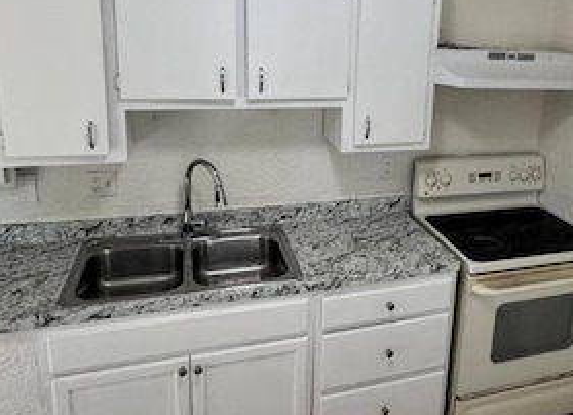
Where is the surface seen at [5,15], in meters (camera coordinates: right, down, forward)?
(-0.88, -0.63, 1.84)

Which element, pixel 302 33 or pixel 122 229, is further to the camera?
pixel 122 229

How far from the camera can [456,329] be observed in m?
2.24

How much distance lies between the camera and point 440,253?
7.25 ft

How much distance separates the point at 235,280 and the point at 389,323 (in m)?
0.67

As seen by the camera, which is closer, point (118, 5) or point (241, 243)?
point (118, 5)

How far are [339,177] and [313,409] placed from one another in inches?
39.7

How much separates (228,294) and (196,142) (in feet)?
2.44

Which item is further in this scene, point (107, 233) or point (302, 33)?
point (107, 233)

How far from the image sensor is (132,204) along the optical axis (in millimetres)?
2426

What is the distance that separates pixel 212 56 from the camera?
1.96m

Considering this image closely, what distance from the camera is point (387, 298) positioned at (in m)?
2.11

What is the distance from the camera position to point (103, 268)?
2.36 meters

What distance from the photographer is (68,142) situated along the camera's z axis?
6.57 ft

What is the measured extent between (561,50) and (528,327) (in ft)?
4.51

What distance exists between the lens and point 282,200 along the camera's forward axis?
99.9 inches

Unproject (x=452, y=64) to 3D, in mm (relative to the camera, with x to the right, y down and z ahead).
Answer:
(707, -605, 2112)

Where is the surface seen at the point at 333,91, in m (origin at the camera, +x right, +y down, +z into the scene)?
(0.20, -0.47, 2.09)

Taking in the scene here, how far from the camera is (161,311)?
1.95 meters

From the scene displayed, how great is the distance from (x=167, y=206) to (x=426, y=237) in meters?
1.15

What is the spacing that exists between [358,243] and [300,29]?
0.94 m
